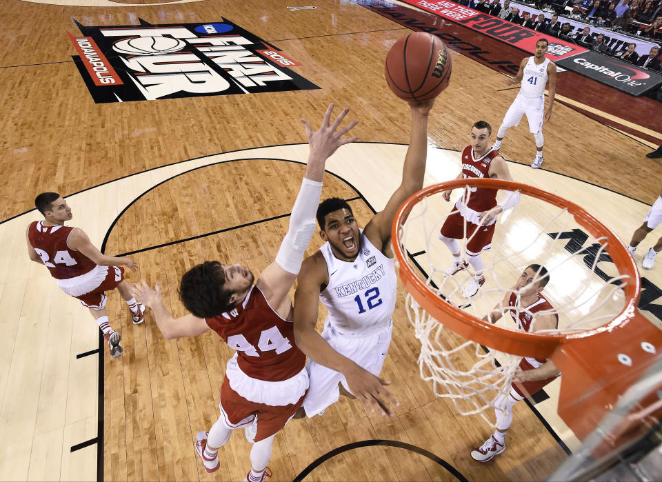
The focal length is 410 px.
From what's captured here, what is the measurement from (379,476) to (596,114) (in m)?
7.90

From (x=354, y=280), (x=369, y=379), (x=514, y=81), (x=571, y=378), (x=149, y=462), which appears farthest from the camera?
(x=514, y=81)

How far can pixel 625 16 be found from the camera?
1049cm

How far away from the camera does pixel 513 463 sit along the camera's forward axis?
2.76m

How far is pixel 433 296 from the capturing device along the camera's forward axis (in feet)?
5.72

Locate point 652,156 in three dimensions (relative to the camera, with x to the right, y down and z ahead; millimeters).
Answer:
(5034, -1327, 6406)

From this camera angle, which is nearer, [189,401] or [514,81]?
[189,401]

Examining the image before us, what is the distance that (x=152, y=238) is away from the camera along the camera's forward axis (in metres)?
4.62

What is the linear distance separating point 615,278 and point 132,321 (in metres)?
3.69

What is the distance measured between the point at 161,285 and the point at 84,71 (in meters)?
7.06

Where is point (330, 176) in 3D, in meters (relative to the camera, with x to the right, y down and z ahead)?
(0.00, -0.89, 5.67)

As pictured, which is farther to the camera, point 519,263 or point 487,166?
point 519,263

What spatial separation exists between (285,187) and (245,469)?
3.54 metres

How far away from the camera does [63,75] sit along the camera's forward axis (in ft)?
27.7

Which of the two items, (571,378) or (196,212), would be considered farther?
(196,212)

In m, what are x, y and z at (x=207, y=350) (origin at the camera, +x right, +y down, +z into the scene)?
(-1.05, 0.93, 3.49)

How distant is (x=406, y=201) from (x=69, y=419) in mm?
2896

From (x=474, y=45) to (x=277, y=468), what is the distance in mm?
11341

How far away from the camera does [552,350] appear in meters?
1.47

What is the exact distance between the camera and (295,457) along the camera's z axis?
2.80 meters

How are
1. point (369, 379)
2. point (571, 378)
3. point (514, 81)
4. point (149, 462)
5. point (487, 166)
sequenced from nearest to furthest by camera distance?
point (571, 378)
point (369, 379)
point (149, 462)
point (487, 166)
point (514, 81)

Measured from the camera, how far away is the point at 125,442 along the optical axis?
287cm

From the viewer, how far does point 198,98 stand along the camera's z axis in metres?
7.79
